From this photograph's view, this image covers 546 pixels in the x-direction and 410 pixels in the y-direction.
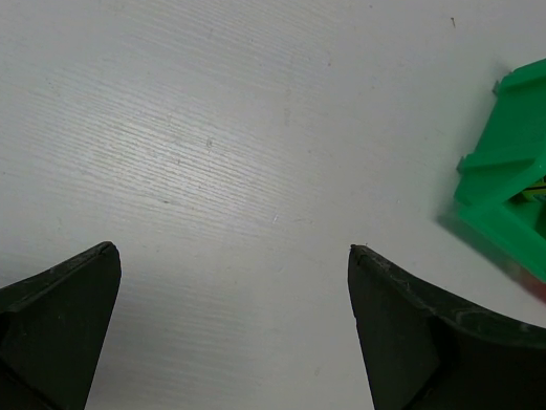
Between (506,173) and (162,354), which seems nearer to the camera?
(162,354)

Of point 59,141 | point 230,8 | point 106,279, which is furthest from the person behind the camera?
point 230,8

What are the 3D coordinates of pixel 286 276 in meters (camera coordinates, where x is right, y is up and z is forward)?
(0.010, -0.053, 0.309)

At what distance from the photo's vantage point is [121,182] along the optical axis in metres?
0.265

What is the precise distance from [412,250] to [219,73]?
21.4 cm

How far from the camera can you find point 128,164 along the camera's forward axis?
0.268 m

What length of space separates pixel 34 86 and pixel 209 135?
115 millimetres

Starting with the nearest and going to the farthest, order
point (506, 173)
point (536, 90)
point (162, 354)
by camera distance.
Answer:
1. point (162, 354)
2. point (506, 173)
3. point (536, 90)

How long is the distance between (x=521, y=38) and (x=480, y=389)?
45.4 cm

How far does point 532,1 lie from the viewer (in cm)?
42.6

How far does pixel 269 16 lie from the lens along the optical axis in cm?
31.2

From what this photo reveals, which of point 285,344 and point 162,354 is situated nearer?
point 162,354

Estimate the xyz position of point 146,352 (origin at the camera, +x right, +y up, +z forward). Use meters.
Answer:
(-0.084, -0.098, 0.267)

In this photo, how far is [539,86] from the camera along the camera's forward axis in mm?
360

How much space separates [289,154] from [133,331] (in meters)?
0.168

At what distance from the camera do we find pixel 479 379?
66mm

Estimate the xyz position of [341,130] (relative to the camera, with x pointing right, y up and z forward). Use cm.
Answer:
(5.4, 5.9, 33.3)

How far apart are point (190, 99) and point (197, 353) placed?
177 mm

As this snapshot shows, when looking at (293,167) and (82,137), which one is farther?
(293,167)

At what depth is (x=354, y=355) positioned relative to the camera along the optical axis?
330 mm

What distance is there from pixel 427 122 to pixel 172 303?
26.2 cm

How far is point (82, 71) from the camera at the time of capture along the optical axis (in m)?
0.258

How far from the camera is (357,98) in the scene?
1.115 ft
